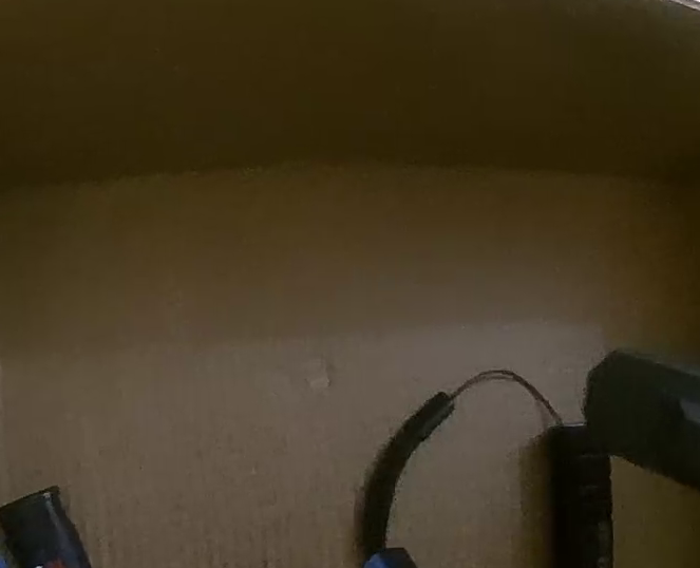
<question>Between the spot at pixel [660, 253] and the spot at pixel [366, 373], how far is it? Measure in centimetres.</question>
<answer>The distance is about 13.2 cm.</answer>
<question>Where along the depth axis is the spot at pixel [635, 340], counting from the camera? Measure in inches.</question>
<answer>8.8 in from the camera.</answer>
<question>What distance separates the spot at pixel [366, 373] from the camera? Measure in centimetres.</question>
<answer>The camera is 19.6 cm from the spot at pixel [366, 373].</answer>
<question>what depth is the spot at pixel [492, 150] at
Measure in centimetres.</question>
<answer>It's about 20.8 cm away.</answer>
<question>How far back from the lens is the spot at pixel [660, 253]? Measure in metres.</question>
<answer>About 0.236 m.</answer>
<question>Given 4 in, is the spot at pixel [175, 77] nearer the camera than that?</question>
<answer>No</answer>
